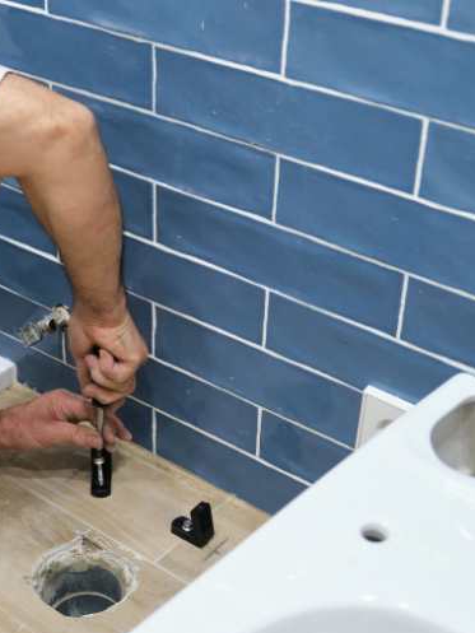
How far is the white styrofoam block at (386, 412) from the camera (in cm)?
116.9
